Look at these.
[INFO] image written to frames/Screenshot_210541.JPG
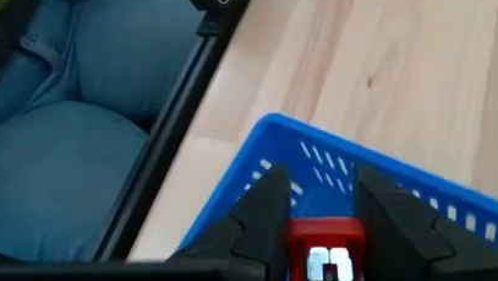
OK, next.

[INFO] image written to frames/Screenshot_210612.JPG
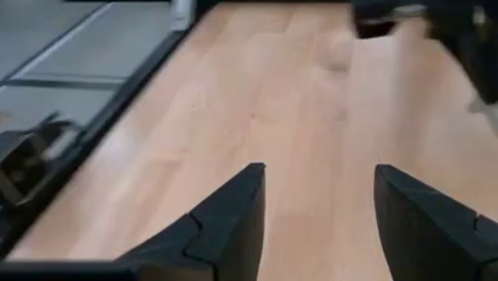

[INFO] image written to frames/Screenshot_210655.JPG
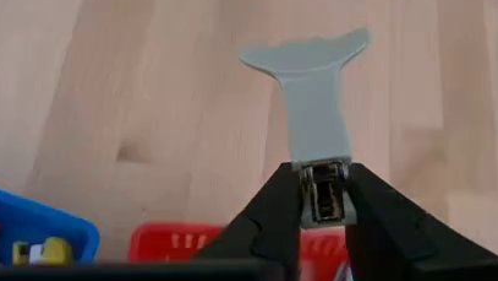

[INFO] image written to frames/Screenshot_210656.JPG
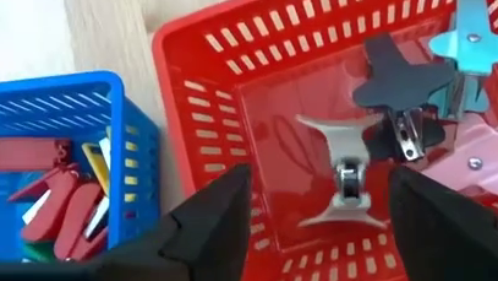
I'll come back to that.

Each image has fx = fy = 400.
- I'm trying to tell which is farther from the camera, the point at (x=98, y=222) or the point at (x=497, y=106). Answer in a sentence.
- Of the point at (x=98, y=222) and the point at (x=497, y=106), the one farther from the camera is the point at (x=98, y=222).
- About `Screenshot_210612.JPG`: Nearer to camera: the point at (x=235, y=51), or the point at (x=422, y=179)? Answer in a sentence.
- Looking at the point at (x=235, y=51) and the point at (x=422, y=179), the camera sits closer to the point at (x=422, y=179).
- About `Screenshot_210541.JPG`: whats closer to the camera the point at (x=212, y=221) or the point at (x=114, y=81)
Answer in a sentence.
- Comparing the point at (x=212, y=221) with the point at (x=114, y=81), the nearer to the camera is the point at (x=212, y=221).
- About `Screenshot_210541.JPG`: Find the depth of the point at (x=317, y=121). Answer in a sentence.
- By my estimate, the point at (x=317, y=121) is 0.239 meters from the camera.
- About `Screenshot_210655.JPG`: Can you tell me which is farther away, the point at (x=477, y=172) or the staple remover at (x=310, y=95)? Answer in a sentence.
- Of the point at (x=477, y=172) and the staple remover at (x=310, y=95), the camera is farther from the point at (x=477, y=172).
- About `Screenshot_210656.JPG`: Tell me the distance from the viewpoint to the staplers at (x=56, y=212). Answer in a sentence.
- Measured from the camera, the staplers at (x=56, y=212) are 0.198 meters away.
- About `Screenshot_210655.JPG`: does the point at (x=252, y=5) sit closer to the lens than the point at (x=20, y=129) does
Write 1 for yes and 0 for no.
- 0
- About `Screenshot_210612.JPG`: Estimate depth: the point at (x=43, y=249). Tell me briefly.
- The depth of the point at (x=43, y=249) is 0.311 meters.
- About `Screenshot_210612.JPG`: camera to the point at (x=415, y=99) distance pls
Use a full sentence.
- The distance between the camera and the point at (x=415, y=99) comes out to 0.387 meters.
